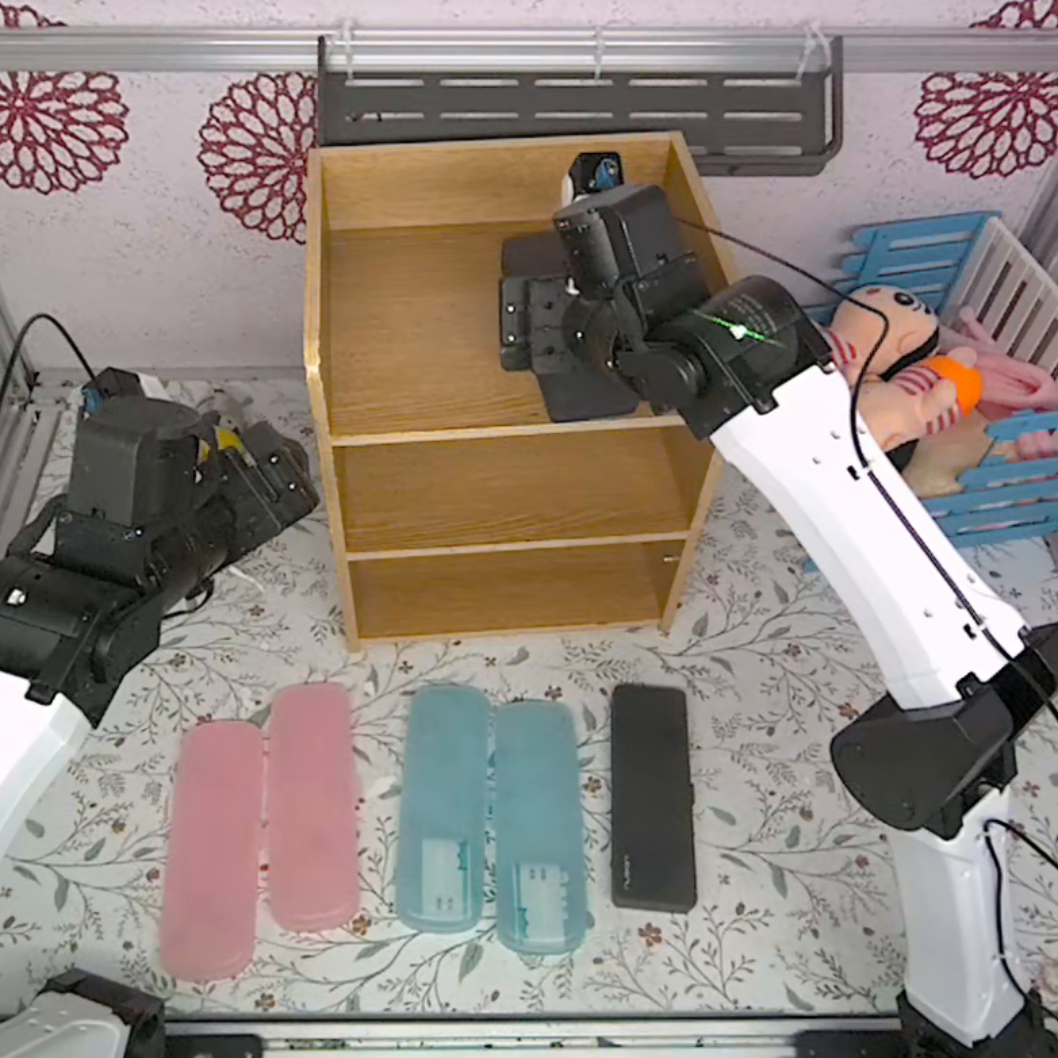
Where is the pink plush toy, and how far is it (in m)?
(1009, 384), 1.047 m
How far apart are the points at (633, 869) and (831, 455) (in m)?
0.467
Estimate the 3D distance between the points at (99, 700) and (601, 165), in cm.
44.8
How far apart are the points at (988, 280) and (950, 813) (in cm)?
76.9
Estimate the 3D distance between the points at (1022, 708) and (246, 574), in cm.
72.0
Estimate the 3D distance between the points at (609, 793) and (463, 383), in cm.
39.5
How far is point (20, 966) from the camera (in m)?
0.813
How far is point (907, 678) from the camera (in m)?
0.517
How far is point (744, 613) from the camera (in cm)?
102.9
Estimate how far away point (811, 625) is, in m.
1.019
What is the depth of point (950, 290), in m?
1.182
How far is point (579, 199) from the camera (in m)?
0.579
